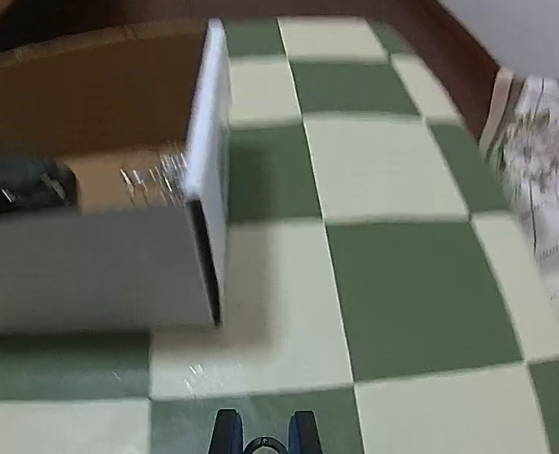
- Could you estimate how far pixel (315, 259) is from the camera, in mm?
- around 200 millimetres
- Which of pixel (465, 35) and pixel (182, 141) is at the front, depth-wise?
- pixel (182, 141)
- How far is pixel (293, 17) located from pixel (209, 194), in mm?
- around 1462 millimetres
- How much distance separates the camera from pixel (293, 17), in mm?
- around 1428 millimetres
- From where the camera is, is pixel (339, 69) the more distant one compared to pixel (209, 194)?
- yes
